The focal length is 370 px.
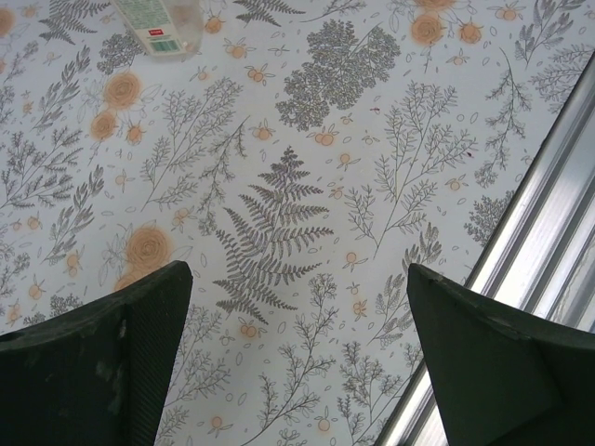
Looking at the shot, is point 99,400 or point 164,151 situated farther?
point 164,151

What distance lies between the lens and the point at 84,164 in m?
0.367

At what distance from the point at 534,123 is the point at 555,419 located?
0.314 meters

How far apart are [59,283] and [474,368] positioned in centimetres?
37.3

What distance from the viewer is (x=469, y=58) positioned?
0.328 metres

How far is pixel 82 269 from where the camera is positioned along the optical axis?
34.6 cm

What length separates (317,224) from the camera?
0.320 m

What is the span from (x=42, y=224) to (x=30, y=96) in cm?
14.8

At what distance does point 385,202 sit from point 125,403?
261 mm

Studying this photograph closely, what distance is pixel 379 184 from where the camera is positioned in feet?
1.046

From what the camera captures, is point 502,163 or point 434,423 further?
point 502,163

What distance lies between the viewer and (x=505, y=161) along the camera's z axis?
307 mm

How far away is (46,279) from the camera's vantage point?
0.350m

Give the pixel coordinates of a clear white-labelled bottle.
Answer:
(159, 22)

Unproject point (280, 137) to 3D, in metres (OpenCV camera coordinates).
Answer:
(-0.013, -0.081, 0.341)

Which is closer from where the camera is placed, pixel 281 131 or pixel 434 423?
pixel 434 423

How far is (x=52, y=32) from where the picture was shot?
40.6cm

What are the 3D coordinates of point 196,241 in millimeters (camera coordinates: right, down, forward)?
(-89, 16, 334)
